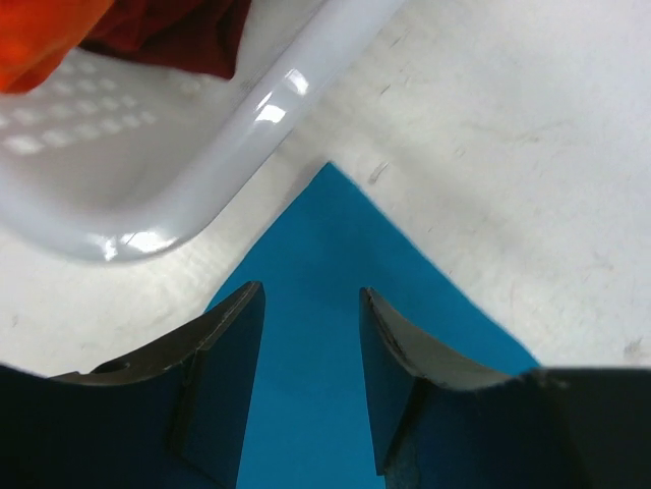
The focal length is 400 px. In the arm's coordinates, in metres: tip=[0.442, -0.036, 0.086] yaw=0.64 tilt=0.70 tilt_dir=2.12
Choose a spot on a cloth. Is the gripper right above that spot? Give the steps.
Cloth: at (193, 36)
Where the gripper would land: (305, 256)
Offset right in the image ≈ -0.049 m
Offset up in the image ≈ 0.102 m
Image right, in the arm's axes = (cos(yaw), sin(yaw)) = (cos(0.64), sin(0.64)) = (0.802, 0.597)
Image up, in the arm's axes = (-sin(yaw), cos(yaw)) = (-0.597, 0.802)
Move = offset right × image right + offset up × image up = -0.049 × (0.802, 0.597) + 0.102 × (-0.597, 0.802) = (-0.100, 0.053) m
Target = tip + move = (0.442, -0.036) + (-0.100, 0.053) = (0.342, 0.017) m
Length of the move = √((-0.100)² + 0.053²) = 0.113 m
Lined up (within 0.02 m)? 0.113 ≥ 0.02, so no
